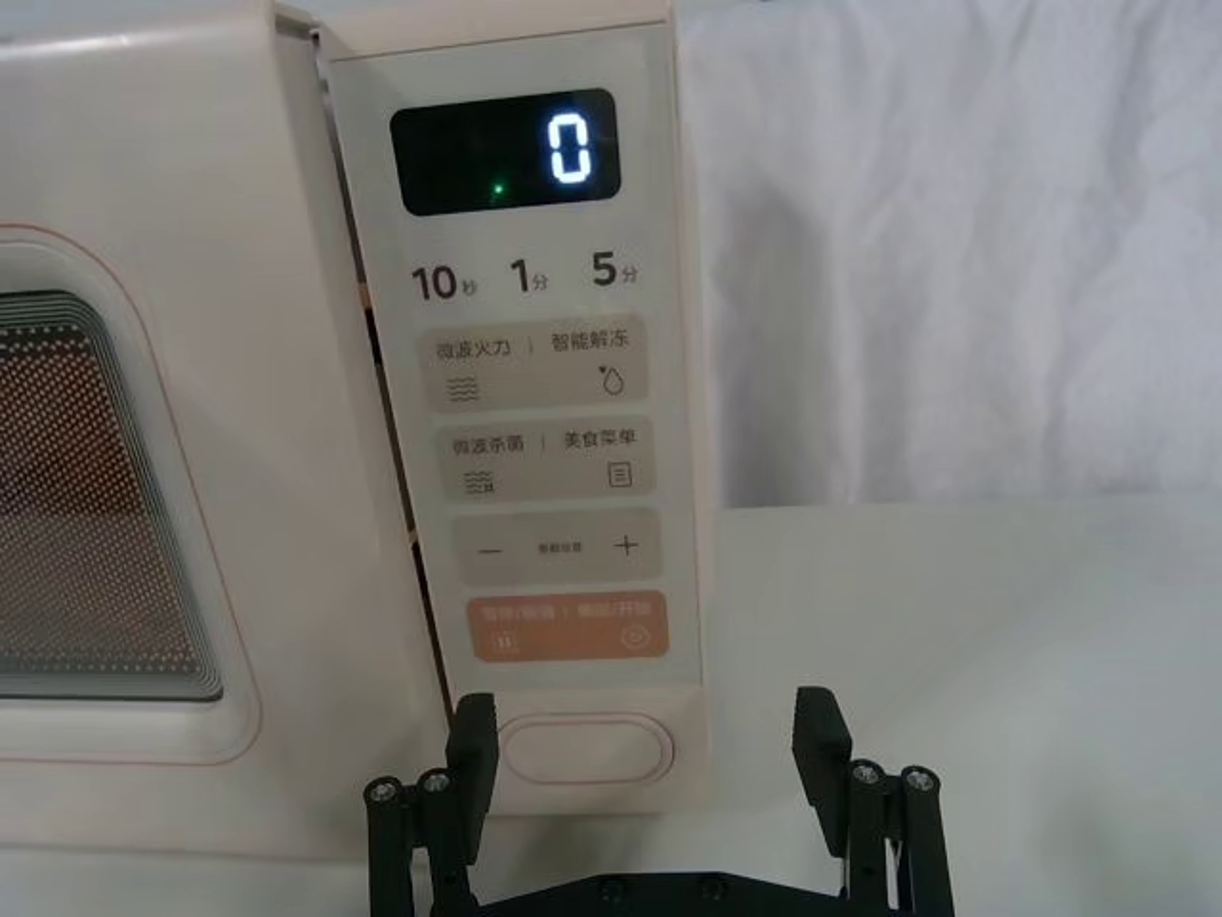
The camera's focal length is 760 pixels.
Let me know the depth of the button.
Roughly 9.4 in.

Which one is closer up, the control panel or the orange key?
The nearer one is the control panel.

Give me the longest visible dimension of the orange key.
Probably 2.3 in.

